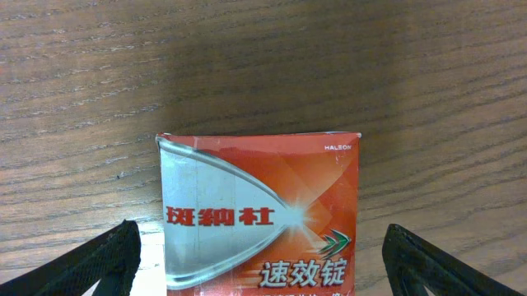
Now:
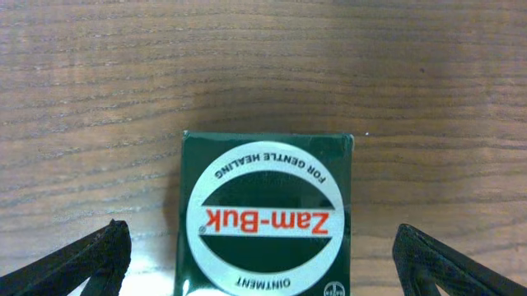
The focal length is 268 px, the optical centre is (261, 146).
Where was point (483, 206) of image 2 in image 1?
out of view
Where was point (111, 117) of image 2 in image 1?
[492, 93]
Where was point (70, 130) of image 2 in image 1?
[457, 110]
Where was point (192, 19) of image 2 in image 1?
out of view
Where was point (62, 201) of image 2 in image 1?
[454, 174]
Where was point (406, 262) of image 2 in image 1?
on the gripper
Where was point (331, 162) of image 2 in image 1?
moved
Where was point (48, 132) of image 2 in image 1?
[439, 114]
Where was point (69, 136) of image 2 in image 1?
[457, 115]
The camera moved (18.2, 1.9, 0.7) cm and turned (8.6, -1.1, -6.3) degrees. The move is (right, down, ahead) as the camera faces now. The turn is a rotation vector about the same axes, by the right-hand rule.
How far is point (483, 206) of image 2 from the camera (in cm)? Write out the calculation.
In image 1: out of view, so can't triangulate
Depth by eye ≈ 12.4 cm
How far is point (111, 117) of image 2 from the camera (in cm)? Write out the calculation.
In image 1: (492, 93)
Lens distortion: small
Without the rotation = (492, 93) rotated by (-8.6, 1.1, 6.3) degrees = (501, 159)
Parallax in x = 501 - 111 = 390 px
Pixels from centre = 501 - 261 = 240 px
Depth = (focal length × move right - pixels from centre × move ahead) / parallax = (268 × 18.2 - 240 × 0.7) / 390 = (4877.6 - 168) / 390 = 4709.6 / 390 = 12.1 cm
